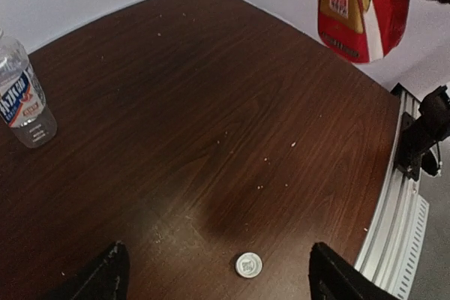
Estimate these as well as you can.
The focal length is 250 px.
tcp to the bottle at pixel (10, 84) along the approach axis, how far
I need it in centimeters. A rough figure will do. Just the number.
15

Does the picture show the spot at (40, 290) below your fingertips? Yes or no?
Yes

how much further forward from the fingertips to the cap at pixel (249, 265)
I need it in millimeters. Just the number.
117

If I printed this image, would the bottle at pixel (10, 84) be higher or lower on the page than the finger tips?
Higher

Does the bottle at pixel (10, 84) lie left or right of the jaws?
left

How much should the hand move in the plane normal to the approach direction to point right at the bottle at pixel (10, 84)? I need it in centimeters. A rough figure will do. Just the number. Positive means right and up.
-24, 4

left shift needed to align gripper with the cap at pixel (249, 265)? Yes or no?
No

